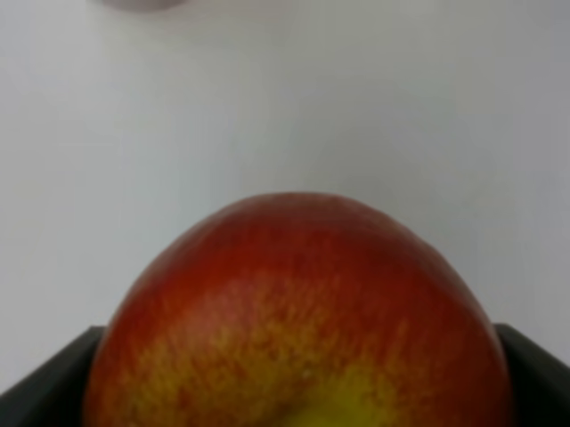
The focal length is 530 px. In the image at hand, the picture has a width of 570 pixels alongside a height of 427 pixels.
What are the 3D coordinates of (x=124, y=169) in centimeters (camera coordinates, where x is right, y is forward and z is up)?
(-5.9, 19.9, 1.8)

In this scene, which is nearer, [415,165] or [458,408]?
[458,408]

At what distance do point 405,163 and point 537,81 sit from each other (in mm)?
52

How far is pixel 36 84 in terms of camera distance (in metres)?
0.19

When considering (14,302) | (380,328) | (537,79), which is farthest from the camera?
(14,302)

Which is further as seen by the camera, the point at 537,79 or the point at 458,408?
the point at 537,79

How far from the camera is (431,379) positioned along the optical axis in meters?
0.07

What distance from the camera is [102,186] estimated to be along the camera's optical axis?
201 millimetres

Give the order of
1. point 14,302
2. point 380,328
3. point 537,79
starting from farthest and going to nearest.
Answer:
point 14,302 > point 537,79 > point 380,328

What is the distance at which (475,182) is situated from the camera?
19.8 cm

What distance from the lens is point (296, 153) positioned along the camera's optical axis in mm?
197

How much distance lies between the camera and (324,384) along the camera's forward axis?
7.5cm

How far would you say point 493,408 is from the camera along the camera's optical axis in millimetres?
80

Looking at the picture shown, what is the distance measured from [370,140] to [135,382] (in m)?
0.14

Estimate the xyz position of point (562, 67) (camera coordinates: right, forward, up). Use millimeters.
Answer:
(96, 187, 52)

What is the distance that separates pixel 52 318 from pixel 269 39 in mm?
137

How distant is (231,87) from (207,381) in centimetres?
13.7

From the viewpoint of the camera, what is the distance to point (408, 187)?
19.9cm

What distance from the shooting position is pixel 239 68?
0.19 m

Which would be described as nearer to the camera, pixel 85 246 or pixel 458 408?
pixel 458 408

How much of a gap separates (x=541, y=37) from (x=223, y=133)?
0.377 ft

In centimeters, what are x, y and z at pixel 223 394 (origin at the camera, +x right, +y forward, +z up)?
(-0.8, 7.4, -2.4)

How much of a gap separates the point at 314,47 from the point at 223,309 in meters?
0.14
